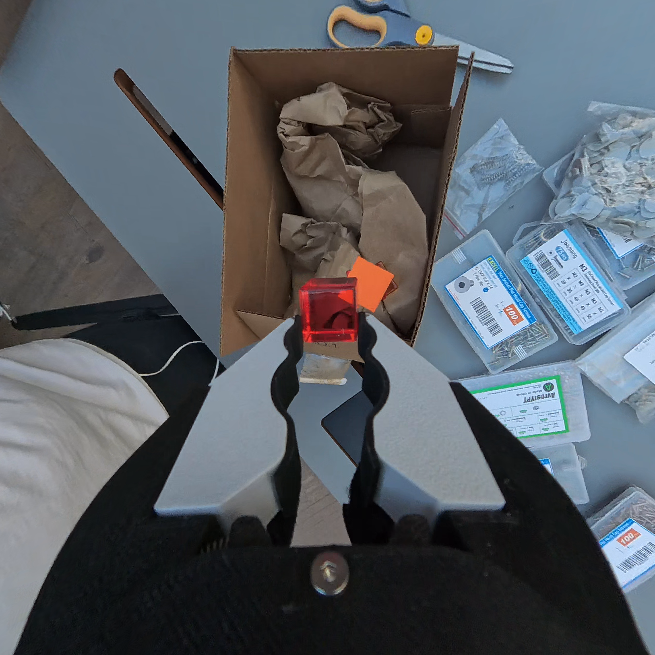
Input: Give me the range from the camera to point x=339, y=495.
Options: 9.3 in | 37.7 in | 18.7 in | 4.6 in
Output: 18.7 in
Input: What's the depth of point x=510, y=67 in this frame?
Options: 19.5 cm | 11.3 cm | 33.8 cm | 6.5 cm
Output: 33.8 cm
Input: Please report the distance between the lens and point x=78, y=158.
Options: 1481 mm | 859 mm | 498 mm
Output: 498 mm
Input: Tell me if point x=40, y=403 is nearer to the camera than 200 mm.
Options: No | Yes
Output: No
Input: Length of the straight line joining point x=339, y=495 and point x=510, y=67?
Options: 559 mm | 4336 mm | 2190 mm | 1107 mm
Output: 559 mm
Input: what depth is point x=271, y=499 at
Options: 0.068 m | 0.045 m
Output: 0.068 m
